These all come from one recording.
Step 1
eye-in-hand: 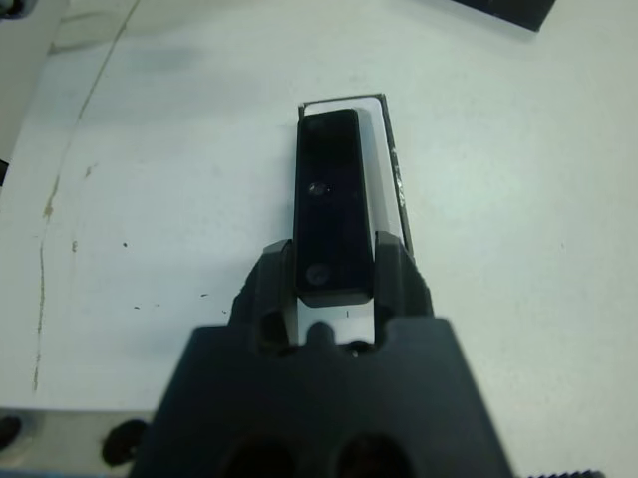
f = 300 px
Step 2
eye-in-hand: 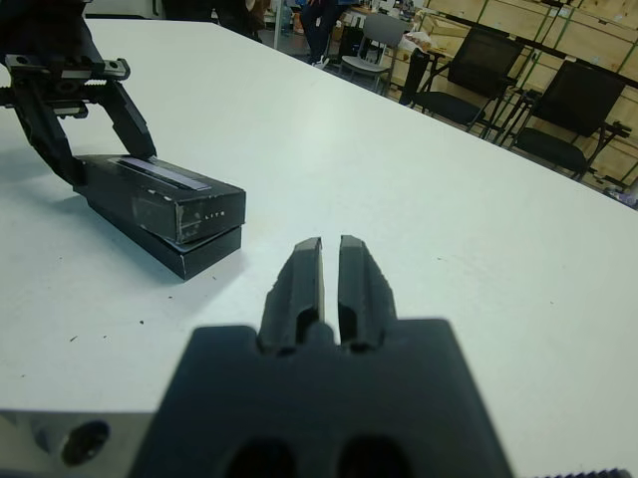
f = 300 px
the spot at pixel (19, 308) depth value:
6 in.
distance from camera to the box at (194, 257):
8 in.
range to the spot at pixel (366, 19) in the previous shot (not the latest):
8 in.
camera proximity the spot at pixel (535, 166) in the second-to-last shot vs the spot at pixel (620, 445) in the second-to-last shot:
The spot at pixel (620, 445) in the second-to-last shot.
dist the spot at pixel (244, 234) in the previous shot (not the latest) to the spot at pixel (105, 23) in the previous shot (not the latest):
9 in.
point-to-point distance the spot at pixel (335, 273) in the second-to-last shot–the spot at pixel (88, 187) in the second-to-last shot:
7 in.
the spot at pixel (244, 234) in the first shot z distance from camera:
7 in.
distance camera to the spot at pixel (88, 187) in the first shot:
7 in.
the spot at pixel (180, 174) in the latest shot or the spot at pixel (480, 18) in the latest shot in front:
The spot at pixel (180, 174) in the latest shot.
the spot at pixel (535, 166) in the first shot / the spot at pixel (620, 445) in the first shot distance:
6 in.
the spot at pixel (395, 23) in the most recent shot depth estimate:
95 in.
